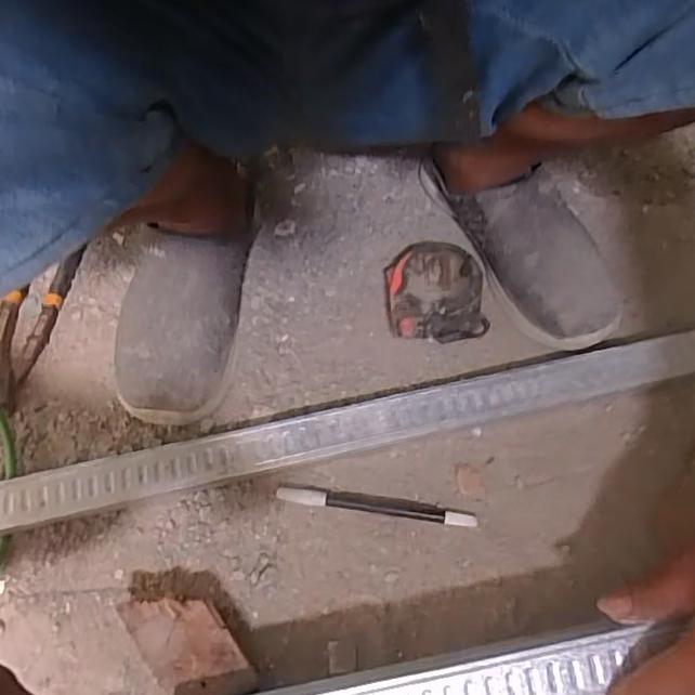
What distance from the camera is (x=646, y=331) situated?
53.8 cm

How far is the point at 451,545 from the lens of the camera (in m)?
0.452

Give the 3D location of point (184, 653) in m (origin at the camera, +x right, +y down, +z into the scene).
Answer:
(-0.100, 0.187, 0.387)

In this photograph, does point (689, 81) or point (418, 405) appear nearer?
point (689, 81)

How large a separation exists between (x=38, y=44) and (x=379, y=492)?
356 millimetres

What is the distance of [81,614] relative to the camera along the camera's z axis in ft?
1.430

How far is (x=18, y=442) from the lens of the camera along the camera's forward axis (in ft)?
1.631

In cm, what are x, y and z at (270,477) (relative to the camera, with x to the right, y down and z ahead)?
(-5.9, 9.9, 47.8)

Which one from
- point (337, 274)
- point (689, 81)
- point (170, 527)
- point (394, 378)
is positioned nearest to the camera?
point (689, 81)

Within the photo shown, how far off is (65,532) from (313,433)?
195mm

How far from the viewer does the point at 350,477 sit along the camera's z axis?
1.567 ft

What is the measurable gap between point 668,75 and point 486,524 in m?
0.308

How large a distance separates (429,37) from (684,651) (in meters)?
0.347

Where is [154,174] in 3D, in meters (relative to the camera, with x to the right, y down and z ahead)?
(-0.097, -0.087, 0.319)

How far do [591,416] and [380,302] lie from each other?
19.9cm

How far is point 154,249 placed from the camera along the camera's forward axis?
0.511 metres

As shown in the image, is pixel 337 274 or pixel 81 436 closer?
pixel 81 436

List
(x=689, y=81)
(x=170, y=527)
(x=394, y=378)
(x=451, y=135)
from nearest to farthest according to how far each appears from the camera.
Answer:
(x=689, y=81) < (x=451, y=135) < (x=170, y=527) < (x=394, y=378)

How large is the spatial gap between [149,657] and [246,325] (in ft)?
0.845

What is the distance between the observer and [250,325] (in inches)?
21.06

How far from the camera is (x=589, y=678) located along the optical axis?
0.353 metres

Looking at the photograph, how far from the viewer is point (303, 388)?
517 mm

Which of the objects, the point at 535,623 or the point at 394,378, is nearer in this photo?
the point at 535,623
